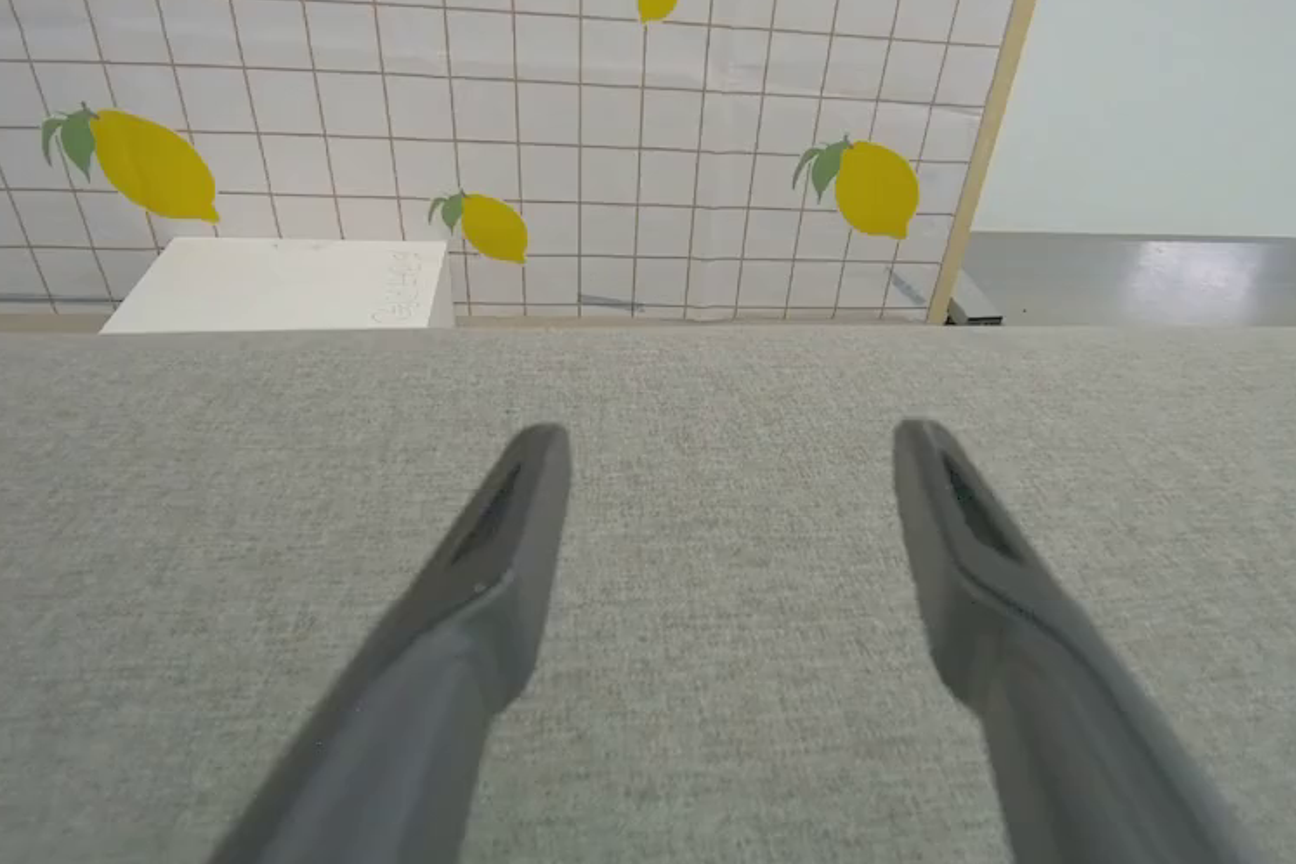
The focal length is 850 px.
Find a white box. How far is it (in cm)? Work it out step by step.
Pixel: (285, 287)
Opposite edges: (135, 286), (447, 280)
Apparent size = √((447 - 135)² + (286 - 280)²) = 312 px
Real size ≈ 23.2 cm
Depth = focal length · real size / apparent size = 850 · 23.2 / 312 = 63.2 cm
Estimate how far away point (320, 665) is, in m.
0.14
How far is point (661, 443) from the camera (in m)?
0.20
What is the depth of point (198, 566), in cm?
15.3
